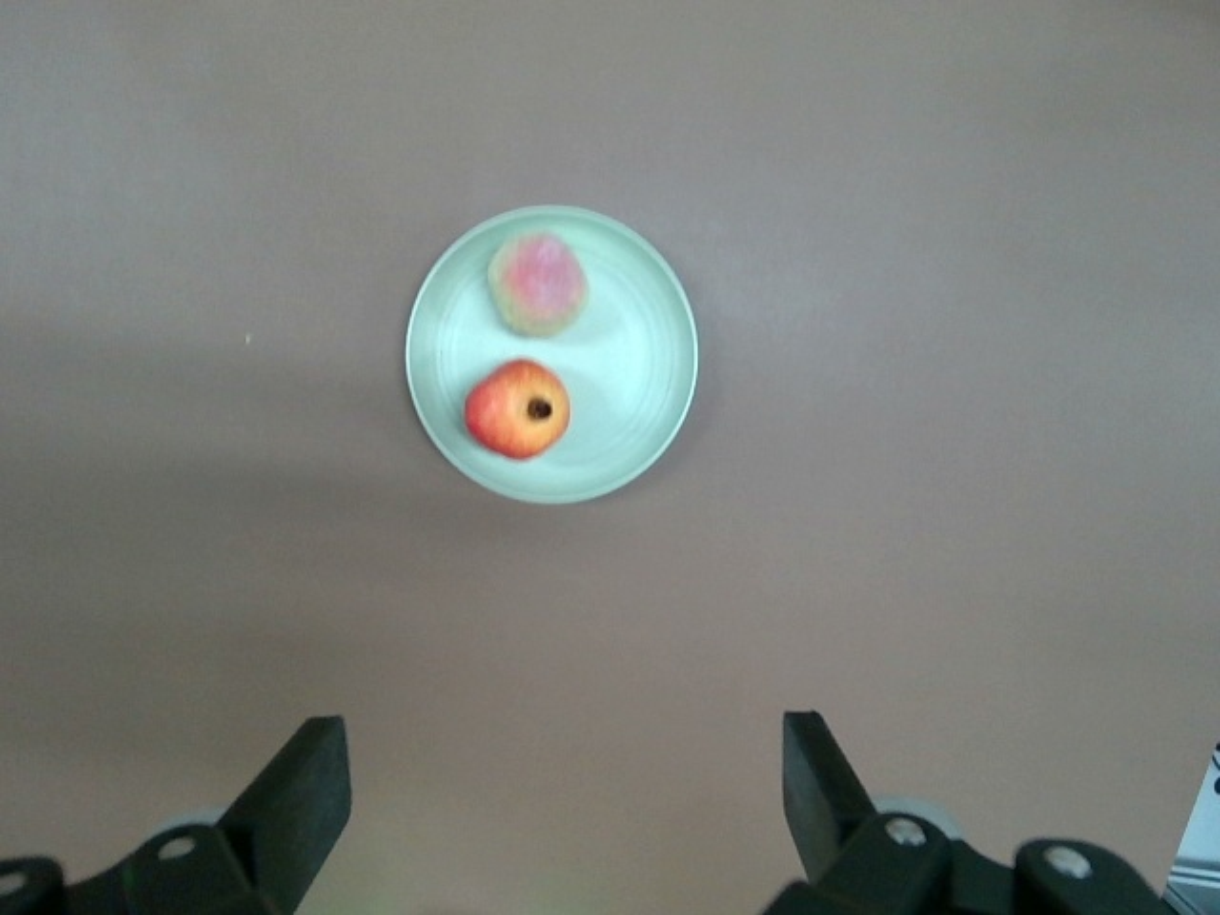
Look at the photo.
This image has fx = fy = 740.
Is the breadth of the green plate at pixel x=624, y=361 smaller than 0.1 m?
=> No.
